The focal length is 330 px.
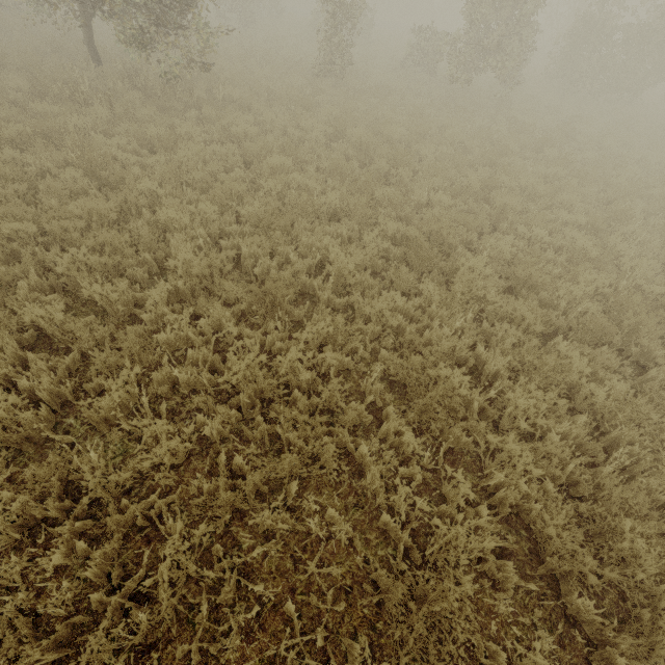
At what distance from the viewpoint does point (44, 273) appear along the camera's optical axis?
201 inches

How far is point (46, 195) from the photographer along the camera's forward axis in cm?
603

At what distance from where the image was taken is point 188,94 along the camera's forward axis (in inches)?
388

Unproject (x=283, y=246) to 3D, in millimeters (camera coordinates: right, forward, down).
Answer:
(-845, 5691, -1467)

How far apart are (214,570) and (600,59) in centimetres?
2508

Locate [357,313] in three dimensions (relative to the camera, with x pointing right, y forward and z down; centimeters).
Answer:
(39, 511, -30)

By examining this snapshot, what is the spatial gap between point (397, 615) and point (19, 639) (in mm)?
2828

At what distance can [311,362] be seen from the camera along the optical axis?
14.0ft

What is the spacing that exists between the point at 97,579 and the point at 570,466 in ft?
15.1

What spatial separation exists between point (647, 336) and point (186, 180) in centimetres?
871

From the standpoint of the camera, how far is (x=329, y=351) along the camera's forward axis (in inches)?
173

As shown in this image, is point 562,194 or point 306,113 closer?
point 562,194

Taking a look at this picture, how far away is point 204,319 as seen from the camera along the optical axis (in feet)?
14.8

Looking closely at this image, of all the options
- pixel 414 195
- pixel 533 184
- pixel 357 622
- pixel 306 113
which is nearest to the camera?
pixel 357 622

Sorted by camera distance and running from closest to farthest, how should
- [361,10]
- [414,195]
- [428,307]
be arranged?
[428,307]
[414,195]
[361,10]

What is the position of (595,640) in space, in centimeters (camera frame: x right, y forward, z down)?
(229, 289, 268)

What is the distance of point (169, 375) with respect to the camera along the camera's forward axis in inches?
157

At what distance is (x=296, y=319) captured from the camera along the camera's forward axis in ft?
16.5

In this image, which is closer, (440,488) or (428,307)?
(440,488)

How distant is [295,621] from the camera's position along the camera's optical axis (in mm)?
2682

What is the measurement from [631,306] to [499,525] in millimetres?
4451

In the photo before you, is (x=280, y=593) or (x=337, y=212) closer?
(x=280, y=593)
